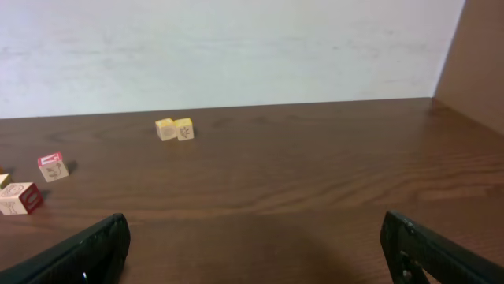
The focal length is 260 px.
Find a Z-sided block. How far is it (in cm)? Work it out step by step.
Location: (20, 196)
Endpoints: (21, 183), (21, 213)
Size in the image = 213 − 183 = 30 px
Actual size ≈ 3.8 cm
Depth = focal length × actual size / size in the image = 260 × 3.8 / 30 = 32.9 cm
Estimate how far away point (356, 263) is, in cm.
26.3
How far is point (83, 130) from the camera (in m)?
0.52
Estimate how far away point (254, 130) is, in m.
0.51
